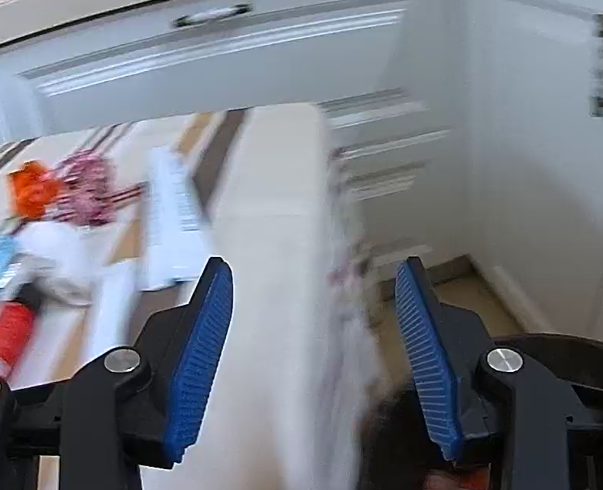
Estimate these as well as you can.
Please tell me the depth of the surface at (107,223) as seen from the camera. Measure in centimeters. 32.2 cm.
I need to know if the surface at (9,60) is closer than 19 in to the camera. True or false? False.
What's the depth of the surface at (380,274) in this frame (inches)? 39.6 in.
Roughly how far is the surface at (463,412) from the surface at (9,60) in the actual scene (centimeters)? 79.4 cm.
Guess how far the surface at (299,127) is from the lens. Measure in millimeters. 421 mm.
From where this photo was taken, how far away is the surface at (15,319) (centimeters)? 21.6 cm.
